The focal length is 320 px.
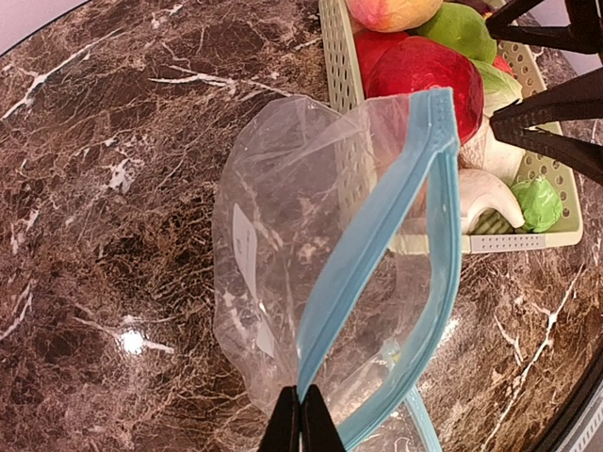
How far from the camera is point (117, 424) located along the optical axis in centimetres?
19.2

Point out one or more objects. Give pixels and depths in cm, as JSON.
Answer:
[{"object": "zip-top bag", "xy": [273, 235], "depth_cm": 24.0}]

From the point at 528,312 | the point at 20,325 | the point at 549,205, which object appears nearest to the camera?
the point at 549,205

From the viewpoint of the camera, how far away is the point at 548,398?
250 mm

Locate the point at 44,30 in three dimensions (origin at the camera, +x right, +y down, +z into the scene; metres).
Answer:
(-0.286, -0.226, 0.246)

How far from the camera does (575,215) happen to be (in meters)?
0.20

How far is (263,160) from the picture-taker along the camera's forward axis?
0.25m

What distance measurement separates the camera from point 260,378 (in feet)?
0.71

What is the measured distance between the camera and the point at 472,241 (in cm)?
17.4

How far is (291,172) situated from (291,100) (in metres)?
0.07

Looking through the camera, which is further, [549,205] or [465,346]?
[465,346]

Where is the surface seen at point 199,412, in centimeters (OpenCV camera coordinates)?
(-7.0, 13.8, 20.6)

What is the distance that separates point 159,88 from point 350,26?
16.8cm

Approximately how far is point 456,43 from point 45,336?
396 millimetres

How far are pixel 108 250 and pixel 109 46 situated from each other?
20.6cm

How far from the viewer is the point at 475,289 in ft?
0.85

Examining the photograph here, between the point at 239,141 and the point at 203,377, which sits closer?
the point at 203,377

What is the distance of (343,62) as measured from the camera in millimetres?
215
